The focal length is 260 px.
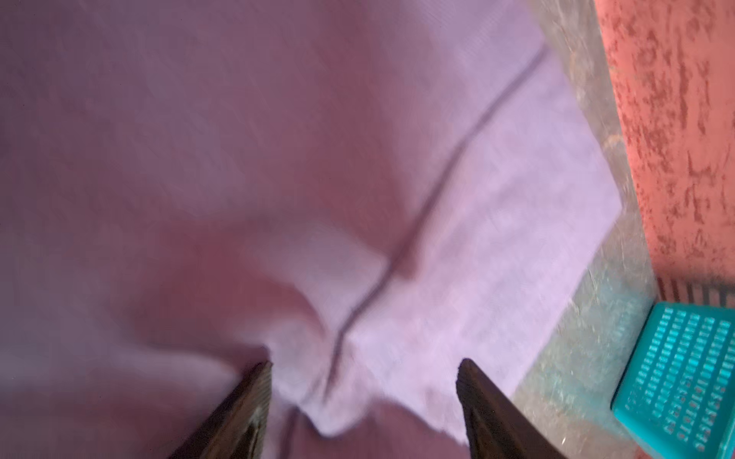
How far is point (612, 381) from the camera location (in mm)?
397

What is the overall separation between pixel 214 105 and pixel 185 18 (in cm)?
2.5

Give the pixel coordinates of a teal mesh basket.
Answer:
(676, 377)

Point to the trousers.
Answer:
(278,158)

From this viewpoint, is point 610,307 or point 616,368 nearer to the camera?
point 610,307

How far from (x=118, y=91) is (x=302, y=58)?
0.06 meters

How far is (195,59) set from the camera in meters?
0.09

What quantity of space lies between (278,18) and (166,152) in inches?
2.39

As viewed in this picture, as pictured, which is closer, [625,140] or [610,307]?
[625,140]

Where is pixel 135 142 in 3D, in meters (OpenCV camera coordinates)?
(-0.074, -0.026, 0.083)

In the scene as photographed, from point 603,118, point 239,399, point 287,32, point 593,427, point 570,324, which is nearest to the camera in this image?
point 239,399

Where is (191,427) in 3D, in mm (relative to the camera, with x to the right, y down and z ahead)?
(-70, 76, 104)

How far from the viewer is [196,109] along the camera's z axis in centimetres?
8.9

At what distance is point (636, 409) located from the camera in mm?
382

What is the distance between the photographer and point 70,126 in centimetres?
7.5

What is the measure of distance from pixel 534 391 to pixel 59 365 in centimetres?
34.4

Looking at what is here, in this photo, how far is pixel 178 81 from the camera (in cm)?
8.5

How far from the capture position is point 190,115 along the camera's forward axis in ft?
0.29

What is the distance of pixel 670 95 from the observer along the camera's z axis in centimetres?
24.7
